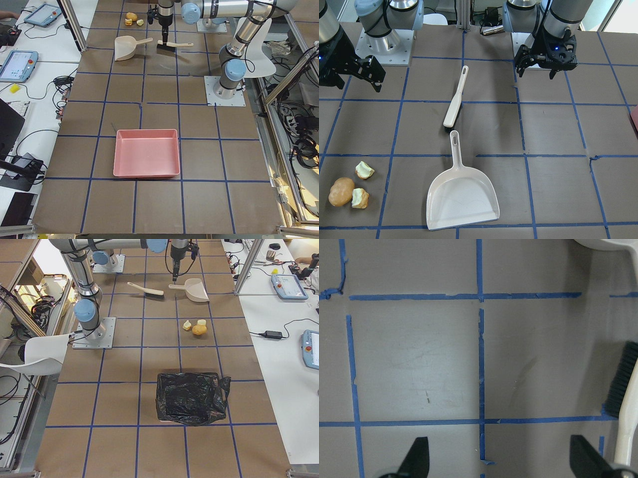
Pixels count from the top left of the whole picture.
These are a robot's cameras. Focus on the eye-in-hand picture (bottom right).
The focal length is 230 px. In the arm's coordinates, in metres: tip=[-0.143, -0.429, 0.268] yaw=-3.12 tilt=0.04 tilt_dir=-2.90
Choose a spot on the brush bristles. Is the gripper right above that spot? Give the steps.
Brush bristles: pixel (620, 388)
Spot straight below the gripper: (482, 374)
Gap right in the image ≈ 0.268 m
Gap up in the image ≈ -0.034 m
Image right, in the arm's axes = (cos(yaw), sin(yaw)) = (cos(-3.12), sin(-3.12)) = (-1.000, -0.022)
Image up, in the arm's axes = (-sin(yaw), cos(yaw)) = (0.022, -1.000)
Move = gap right × image right + gap up × image up = 0.268 × (-1.000, -0.022) + (-0.034) × (0.022, -1.000) = (-0.269, 0.028) m
New position = tip + move = (-0.143, -0.429) + (-0.269, 0.028) = (-0.412, -0.401) m
Length of the move = √((-0.269)² + 0.028²) = 0.270 m
Lined up (within 0.02 m)? 0.270 ≥ 0.02, so no
